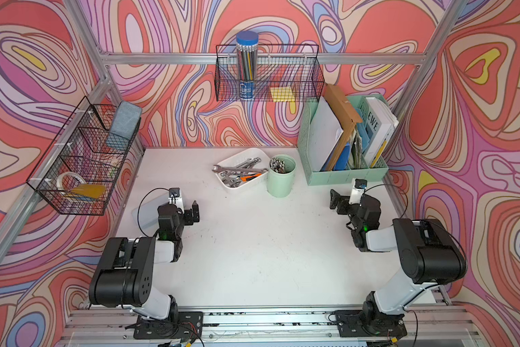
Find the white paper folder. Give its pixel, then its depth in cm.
(326, 130), 97.1 cm
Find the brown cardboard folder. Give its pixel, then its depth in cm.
(348, 119), 84.6 cm
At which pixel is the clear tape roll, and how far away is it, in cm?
(59, 186), 66.7 cm
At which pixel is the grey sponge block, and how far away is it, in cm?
(126, 120), 82.5 cm
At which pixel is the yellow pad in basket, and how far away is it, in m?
(93, 190), 0.685 m
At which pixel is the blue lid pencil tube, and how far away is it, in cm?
(246, 72), 79.3 cm
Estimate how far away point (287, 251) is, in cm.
89.8
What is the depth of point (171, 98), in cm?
106.1
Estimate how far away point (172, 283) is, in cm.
83.2
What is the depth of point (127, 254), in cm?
52.1
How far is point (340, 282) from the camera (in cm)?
83.6
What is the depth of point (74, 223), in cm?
80.1
